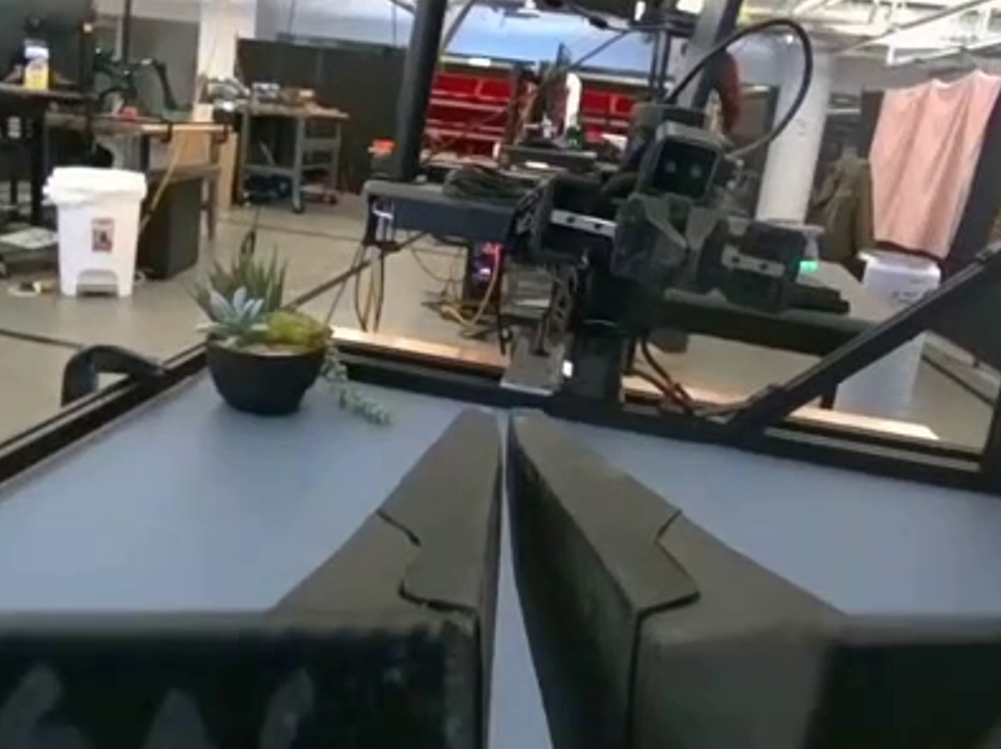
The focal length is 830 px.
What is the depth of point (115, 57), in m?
4.95
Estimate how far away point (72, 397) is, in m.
0.68
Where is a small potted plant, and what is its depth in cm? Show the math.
Location: (273, 351)
Endpoints: (221, 396), (326, 325)
Size in the image = √((326 - 221)² + (396 - 325)²) = 127 px
Physical size ≈ 10.4 cm
Distance from the camera = focal length · physical size / size in the image = 830 · 10.4 / 127 = 68.0 cm
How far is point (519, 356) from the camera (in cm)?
85.7
